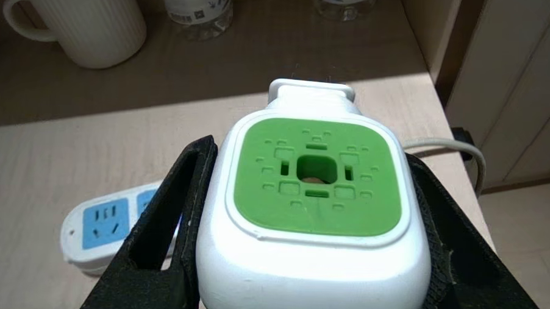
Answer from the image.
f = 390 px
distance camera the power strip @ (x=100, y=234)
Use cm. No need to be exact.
The depth is 27 cm.
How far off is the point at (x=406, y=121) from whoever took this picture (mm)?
The depth is 333 mm.
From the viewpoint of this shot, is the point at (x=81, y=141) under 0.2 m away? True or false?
False
